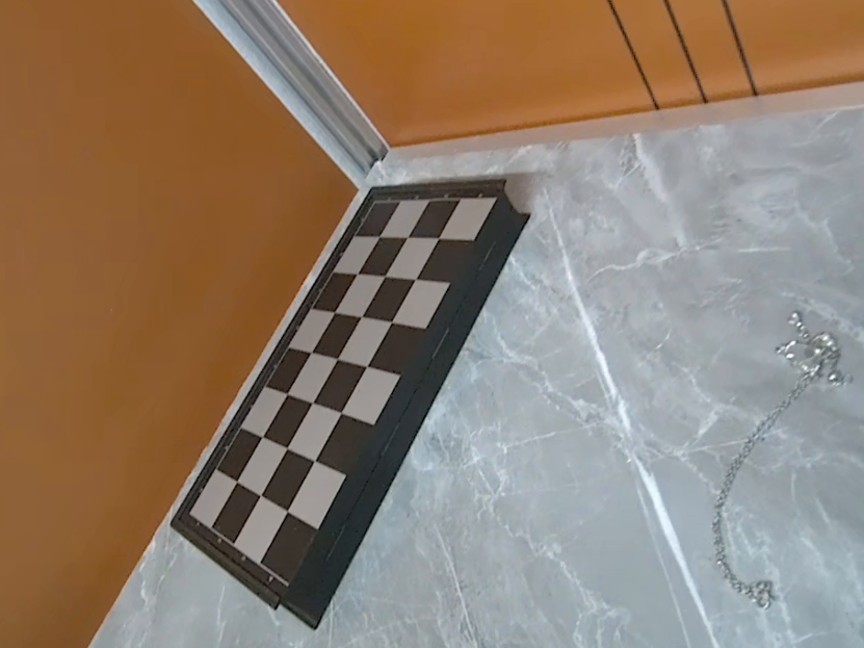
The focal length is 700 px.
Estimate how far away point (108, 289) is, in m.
0.623
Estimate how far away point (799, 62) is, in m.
0.447
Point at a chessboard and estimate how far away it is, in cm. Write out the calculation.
Pixel: (282, 502)
Endpoints: (241, 581), (446, 183)
Size in pixels = sqrt((446 - 241)^2 + (581 - 183)^2) = 448 px
Physical size ≈ 31.1 cm
Depth = focal length * physical size / size in pixels = 700 * 31.1 / 448 = 48.6 cm
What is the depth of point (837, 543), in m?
0.295
